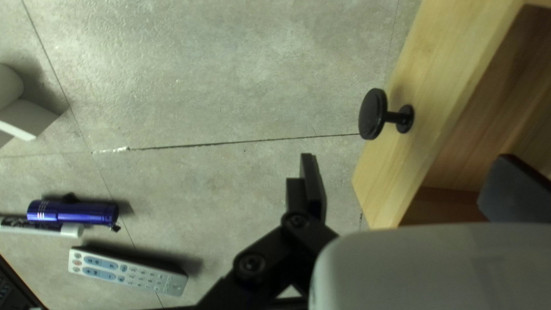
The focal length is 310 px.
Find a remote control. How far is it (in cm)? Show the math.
Position in the image: (94, 263)
Endpoints: (69, 256), (186, 282)
Apparent size = √((186 − 69)² + (282 − 256)²) = 120 px
Actual size ≈ 15.0 cm
Depth = focal length × actual size ÷ apparent size = 310 × 15.0 ÷ 120 = 38.8 cm
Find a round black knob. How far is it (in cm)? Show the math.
Position in the image: (376, 115)
Endpoints: (359, 114), (413, 114)
Apparent size = 413 − 359 = 54 px
Actual size ≈ 3.1 cm
Depth = focal length × actual size ÷ apparent size = 310 × 3.1 ÷ 54 = 17.8 cm
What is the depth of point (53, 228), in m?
0.363
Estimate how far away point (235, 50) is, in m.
0.275
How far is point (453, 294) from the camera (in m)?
0.064
